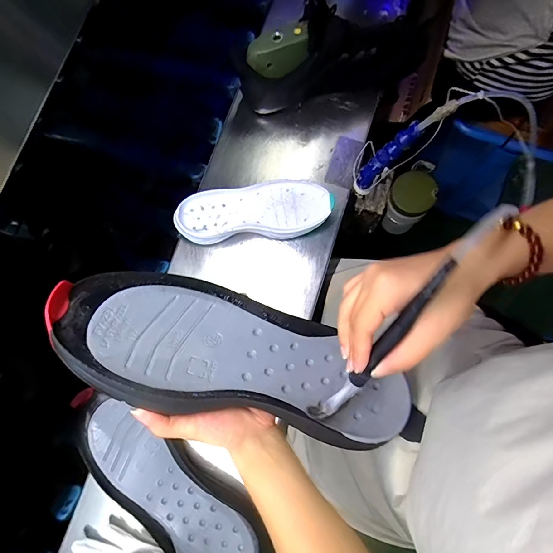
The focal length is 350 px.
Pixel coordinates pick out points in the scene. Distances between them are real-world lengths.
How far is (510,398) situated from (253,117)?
54.0cm

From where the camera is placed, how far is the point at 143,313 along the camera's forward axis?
0.298 m

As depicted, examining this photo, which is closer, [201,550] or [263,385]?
[263,385]

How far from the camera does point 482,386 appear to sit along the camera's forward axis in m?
0.273

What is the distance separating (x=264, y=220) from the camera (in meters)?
0.541

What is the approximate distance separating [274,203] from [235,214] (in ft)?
0.207

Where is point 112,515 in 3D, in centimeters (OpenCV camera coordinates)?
(-23.2, 33.8, 48.5)

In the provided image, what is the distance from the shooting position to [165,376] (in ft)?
0.923

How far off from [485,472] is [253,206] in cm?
43.4

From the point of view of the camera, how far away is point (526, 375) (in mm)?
245

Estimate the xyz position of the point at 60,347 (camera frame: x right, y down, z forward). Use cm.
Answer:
(-15.2, 5.0, 24.4)

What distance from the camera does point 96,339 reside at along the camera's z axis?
26.8cm

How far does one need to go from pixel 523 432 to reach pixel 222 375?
21.6cm

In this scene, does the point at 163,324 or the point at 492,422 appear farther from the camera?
the point at 163,324

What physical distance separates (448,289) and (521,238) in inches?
3.31

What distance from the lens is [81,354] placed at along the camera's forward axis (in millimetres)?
254

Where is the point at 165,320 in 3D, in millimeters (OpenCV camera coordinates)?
(-98, 39, 306)

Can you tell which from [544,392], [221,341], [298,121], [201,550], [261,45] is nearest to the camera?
[544,392]

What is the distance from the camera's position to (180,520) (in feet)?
1.473

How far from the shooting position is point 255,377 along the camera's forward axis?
1.015 ft

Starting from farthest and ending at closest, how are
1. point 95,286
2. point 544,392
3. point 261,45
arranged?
point 261,45 > point 95,286 > point 544,392

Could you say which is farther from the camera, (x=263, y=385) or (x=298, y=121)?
(x=298, y=121)

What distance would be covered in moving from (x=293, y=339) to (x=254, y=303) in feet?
0.171
